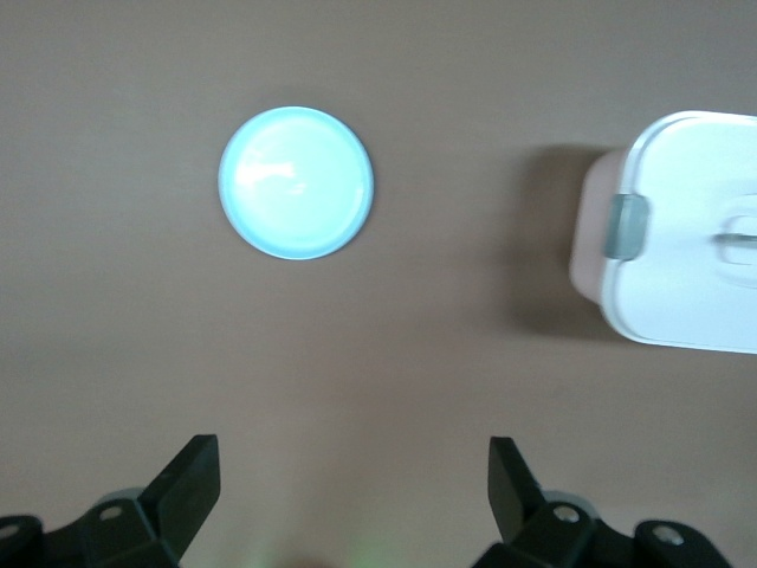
the blue plate width across = 0.190 m.
distance from camera to the blue plate = 0.573 m.
